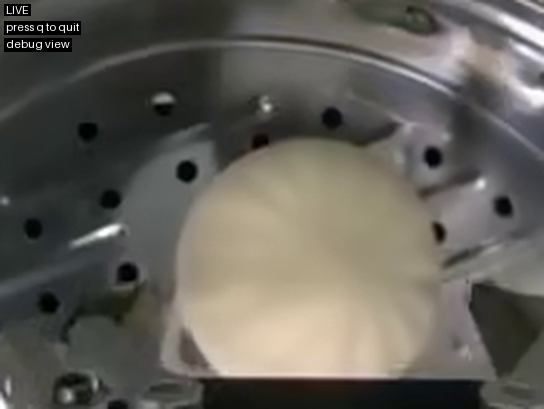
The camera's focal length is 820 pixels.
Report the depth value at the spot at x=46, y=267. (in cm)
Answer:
about 25.5 centimeters
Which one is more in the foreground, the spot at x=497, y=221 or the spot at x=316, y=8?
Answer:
the spot at x=316, y=8
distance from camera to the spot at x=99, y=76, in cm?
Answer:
about 25.7 centimeters
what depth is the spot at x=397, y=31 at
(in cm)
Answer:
about 23.7 centimeters
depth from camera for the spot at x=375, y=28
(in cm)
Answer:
about 23.9 centimeters
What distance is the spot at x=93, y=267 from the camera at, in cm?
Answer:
about 25.7 centimeters
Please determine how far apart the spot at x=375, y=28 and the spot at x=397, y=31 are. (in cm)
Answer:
about 0.7 centimeters
